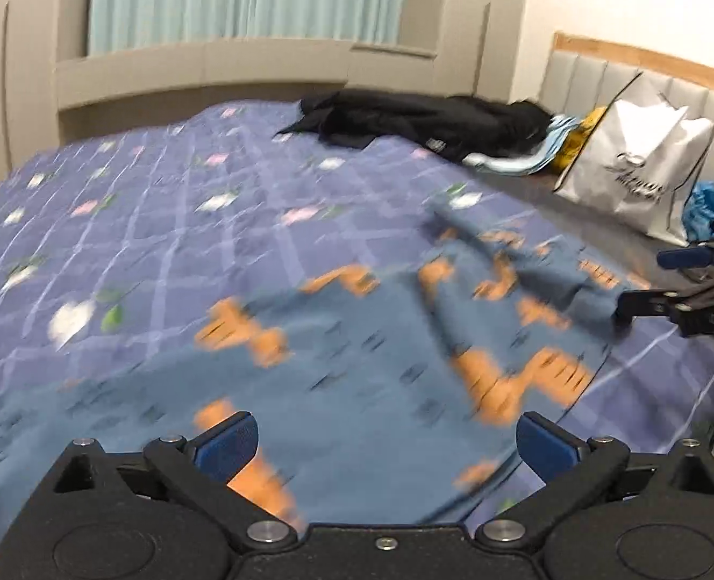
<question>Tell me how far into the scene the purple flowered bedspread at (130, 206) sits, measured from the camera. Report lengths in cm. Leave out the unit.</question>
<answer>51.8</answer>
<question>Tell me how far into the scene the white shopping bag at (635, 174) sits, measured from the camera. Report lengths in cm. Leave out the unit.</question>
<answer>65.1</answer>
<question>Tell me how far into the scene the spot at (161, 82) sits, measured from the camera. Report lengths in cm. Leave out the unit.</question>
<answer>143.2</answer>
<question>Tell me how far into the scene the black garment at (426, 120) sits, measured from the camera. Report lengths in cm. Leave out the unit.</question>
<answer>97.1</answer>
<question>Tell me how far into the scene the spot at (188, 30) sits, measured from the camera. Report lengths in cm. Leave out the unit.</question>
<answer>168.3</answer>
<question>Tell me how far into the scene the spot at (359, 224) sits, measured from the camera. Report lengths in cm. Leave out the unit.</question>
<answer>44.5</answer>
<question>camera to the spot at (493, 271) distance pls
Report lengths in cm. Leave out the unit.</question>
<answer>33.5</answer>
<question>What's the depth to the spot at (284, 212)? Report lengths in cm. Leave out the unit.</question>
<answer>47.3</answer>
